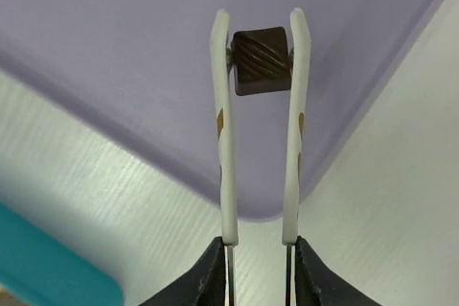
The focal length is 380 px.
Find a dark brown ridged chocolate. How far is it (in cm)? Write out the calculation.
Position in the image: (262, 59)
Edge pixels: (257, 30), (264, 92)
Span in the image = sqrt((264 - 257)**2 + (92 - 30)**2) = 62 px
True span ~ 2.5 cm
Distance from the camera = focal length * true span / span in the image = 380 * 2.5 / 62 = 15.3 cm
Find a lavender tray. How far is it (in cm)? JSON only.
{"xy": [124, 51], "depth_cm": 22.8}
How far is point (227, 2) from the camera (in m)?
0.222
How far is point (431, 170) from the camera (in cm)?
23.9
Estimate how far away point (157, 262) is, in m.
0.257
